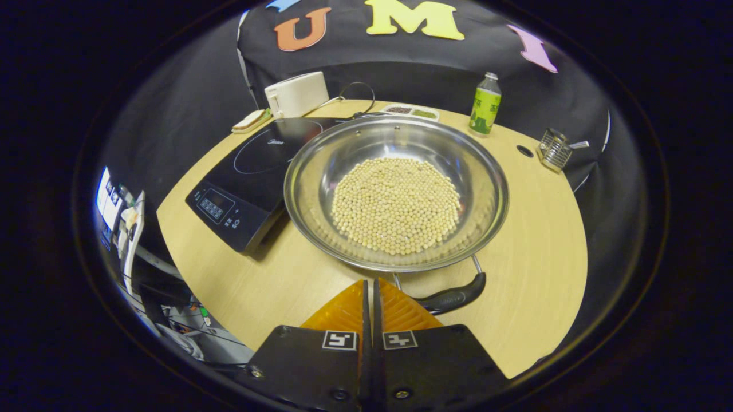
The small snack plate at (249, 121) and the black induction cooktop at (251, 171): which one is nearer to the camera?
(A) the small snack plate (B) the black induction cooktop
B
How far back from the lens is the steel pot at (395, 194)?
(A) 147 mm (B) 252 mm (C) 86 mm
B
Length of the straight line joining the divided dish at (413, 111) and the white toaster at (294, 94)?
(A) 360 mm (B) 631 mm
A
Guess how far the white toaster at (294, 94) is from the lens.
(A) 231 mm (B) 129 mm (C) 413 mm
C
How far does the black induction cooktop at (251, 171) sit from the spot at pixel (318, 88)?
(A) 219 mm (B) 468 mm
B
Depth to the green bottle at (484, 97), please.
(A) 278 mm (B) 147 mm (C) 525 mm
A
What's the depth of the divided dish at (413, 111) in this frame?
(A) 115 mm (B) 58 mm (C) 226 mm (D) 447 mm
D
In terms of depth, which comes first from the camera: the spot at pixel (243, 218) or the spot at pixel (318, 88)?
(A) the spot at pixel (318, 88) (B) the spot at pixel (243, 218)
B
